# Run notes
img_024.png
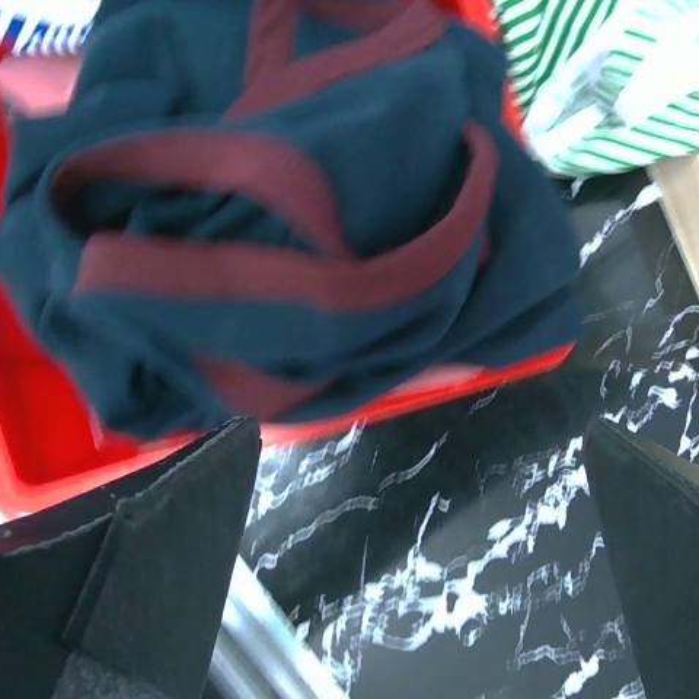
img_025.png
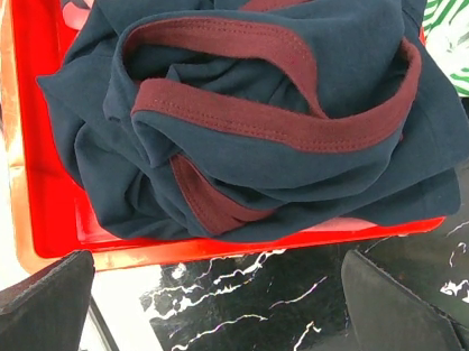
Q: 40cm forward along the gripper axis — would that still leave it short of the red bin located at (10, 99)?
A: No.
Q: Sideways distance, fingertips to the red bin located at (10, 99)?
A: 13.9cm left.
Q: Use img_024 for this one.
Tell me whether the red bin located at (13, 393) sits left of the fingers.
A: Yes.
